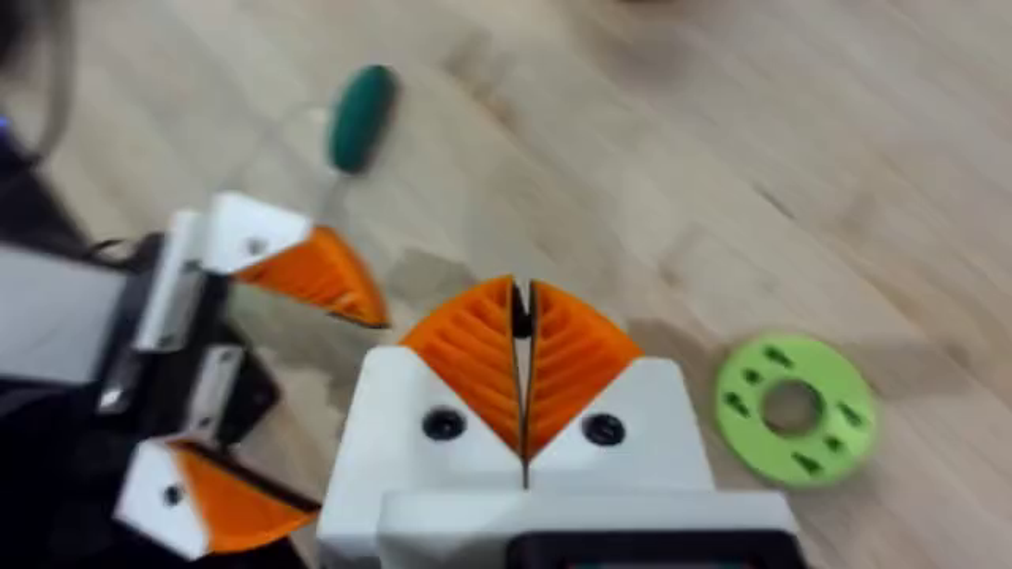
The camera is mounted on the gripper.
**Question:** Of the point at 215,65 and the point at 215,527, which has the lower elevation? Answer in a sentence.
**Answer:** It's the point at 215,65.

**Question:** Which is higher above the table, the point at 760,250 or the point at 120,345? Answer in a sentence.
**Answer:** The point at 120,345 is higher.

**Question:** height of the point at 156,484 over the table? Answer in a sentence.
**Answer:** It's 182mm up.

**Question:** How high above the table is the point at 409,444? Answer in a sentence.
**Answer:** Its height is 317mm.

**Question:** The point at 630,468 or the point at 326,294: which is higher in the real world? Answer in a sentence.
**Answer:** The point at 630,468 is higher.

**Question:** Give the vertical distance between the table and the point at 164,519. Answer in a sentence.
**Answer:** Its height is 183mm.

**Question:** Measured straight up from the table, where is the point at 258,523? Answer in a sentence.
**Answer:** It's 175mm up.

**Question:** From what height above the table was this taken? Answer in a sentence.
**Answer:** The camera is at 412mm.

